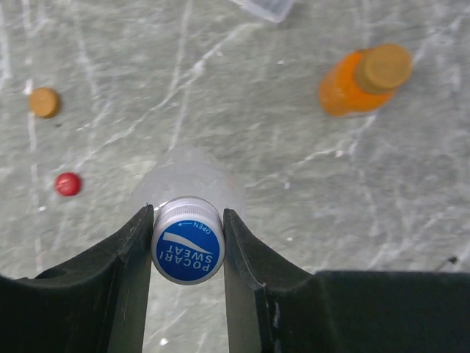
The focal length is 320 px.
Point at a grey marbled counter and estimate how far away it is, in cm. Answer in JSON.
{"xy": [296, 220], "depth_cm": 40.2}
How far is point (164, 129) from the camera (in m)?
0.413
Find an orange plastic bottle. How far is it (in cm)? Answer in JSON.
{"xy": [361, 81], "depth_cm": 28.7}
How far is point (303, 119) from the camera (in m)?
0.396
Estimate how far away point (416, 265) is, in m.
0.389
